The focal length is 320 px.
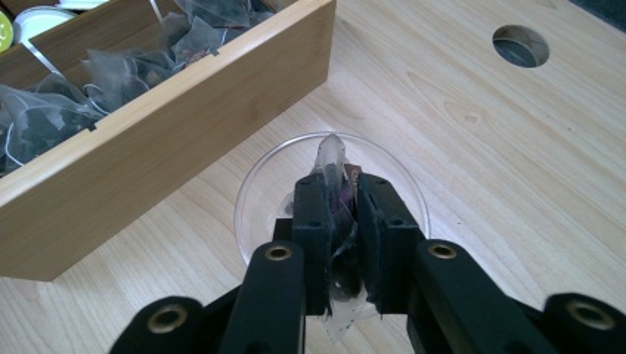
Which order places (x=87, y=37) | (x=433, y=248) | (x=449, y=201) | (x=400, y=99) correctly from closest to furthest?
1. (x=433, y=248)
2. (x=87, y=37)
3. (x=449, y=201)
4. (x=400, y=99)

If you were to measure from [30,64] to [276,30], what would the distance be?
0.13 metres

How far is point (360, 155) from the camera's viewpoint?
0.756 feet

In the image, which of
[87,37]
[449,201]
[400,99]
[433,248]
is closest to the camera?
[433,248]

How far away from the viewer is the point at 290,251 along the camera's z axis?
0.228ft

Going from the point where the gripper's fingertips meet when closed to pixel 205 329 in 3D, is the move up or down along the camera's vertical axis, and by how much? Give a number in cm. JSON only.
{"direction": "down", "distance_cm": 2.2}

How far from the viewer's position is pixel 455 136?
240 mm

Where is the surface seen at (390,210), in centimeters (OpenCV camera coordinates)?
(2.0, 0.8, 8.2)

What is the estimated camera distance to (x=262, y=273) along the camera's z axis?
0.206 ft

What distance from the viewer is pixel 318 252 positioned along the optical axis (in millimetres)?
75

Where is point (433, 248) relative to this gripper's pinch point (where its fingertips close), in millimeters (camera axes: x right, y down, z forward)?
(18, 9, -42)

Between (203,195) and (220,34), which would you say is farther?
(203,195)

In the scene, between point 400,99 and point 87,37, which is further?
point 400,99

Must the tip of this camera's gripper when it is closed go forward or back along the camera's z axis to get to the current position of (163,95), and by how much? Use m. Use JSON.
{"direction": "forward", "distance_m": 0.043}

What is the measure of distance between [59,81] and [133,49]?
5.1 cm

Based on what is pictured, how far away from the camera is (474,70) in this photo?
0.27 m

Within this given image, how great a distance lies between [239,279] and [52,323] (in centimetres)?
10.6

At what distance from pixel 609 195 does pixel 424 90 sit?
0.15 metres

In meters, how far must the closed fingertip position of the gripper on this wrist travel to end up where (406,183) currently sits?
0.12

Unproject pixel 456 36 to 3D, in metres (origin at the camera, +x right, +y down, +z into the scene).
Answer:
(0.128, -0.124, 0.282)

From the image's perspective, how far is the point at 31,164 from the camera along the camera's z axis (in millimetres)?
137

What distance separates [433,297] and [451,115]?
0.22 meters

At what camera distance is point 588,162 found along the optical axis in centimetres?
23.5

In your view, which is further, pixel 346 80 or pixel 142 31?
pixel 346 80

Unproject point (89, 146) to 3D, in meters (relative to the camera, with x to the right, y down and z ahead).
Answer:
(-0.100, -0.013, 0.143)

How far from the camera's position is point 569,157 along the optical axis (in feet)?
0.78

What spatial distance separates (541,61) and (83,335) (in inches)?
15.73
